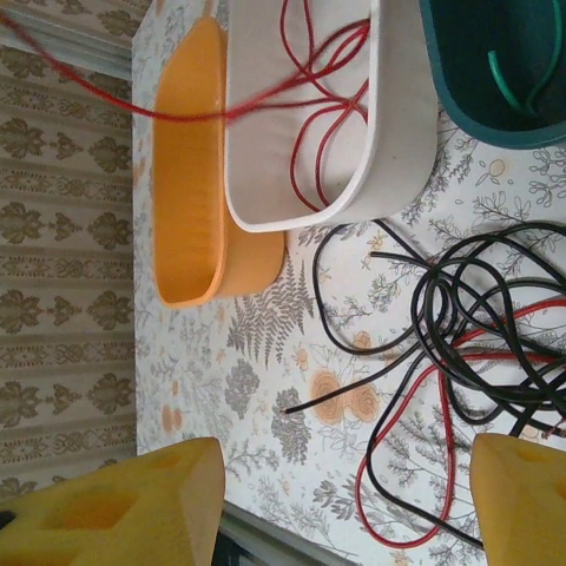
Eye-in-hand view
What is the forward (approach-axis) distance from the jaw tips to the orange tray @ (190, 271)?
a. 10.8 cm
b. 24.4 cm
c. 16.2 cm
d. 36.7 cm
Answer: d.
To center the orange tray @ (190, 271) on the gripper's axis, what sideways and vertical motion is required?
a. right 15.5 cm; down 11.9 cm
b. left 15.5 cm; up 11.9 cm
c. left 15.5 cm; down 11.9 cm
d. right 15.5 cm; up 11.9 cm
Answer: c.
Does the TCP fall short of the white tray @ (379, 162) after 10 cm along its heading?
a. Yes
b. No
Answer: a.
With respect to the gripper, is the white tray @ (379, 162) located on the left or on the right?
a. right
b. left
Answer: a.
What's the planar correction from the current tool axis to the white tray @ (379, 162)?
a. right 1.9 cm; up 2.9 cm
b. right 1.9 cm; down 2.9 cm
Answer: a.
